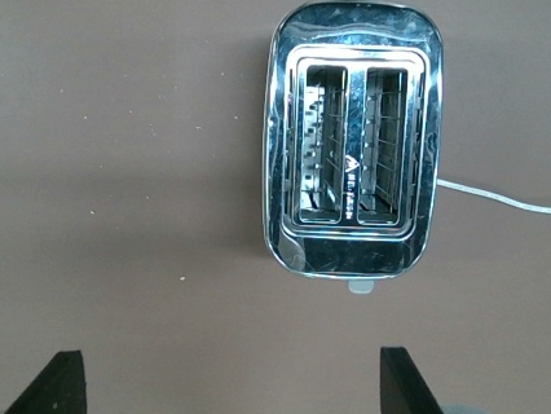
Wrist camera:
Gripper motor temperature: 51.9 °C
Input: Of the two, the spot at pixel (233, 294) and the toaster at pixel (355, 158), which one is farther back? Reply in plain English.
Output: Out of the spot at pixel (233, 294) and the toaster at pixel (355, 158), the one further from the camera is the spot at pixel (233, 294).
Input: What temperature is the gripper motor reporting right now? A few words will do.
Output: 51.9 °C
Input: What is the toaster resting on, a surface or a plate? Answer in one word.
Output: Surface
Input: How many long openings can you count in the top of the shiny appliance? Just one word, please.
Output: Two
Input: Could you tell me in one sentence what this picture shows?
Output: A shiny metal toaster with empty slots and a pale cord sits on a plain brownish-grey surface scattered with a few crumbs, with two dark gripper fingers at the bottom edge.
